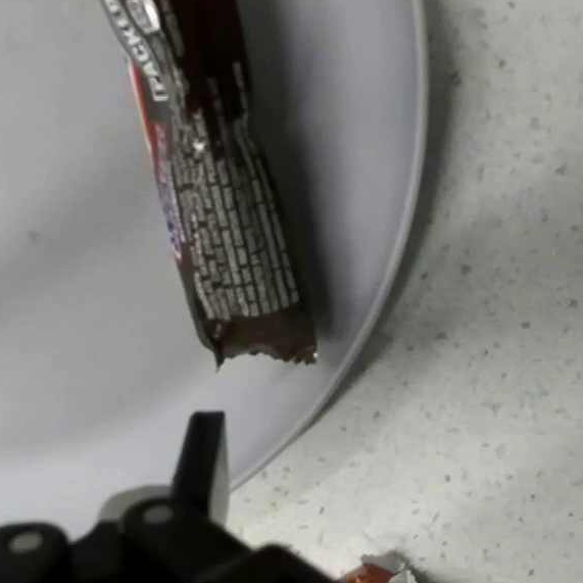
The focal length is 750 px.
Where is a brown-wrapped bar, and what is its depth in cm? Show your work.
Location: (230, 217)
Opposite edges: (159, 192), (265, 161)
Apparent size = sqrt((265 - 159)**2 + (192 - 161)**2) = 110 px
True size ~ 2.7 cm
Depth = focal length * true size / apparent size = 750 * 2.7 / 110 = 18.4 cm
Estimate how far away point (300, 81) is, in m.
0.185
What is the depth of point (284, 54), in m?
0.184
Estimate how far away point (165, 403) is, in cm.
22.0
